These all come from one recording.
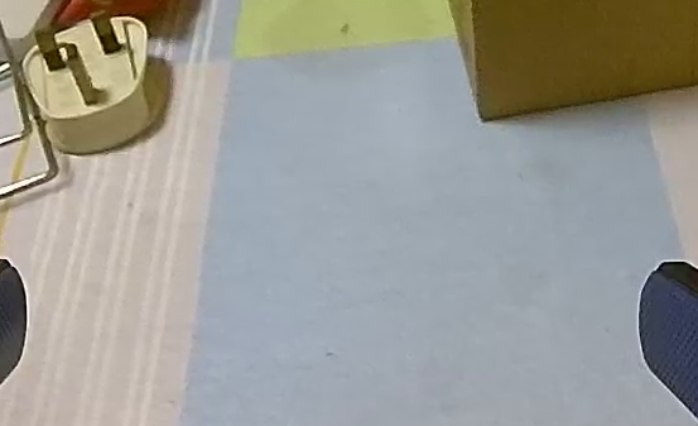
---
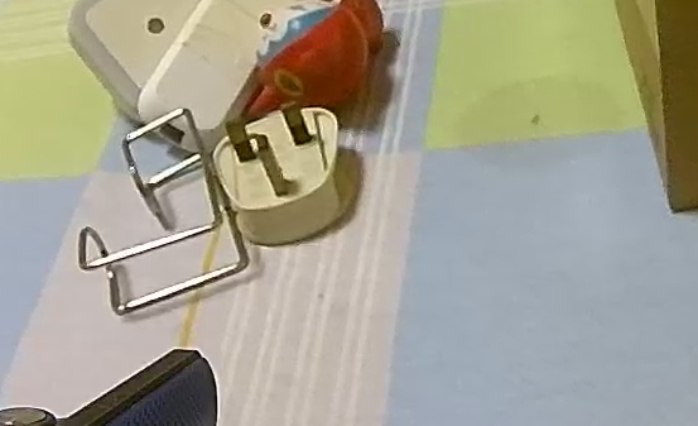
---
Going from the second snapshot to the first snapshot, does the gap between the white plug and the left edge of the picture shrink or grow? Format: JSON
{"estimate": "shrink"}

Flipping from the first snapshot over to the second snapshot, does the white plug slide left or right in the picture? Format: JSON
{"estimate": "right"}

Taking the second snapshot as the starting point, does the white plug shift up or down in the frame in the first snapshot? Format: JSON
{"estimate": "up"}

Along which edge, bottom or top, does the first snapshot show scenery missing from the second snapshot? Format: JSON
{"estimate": "bottom"}

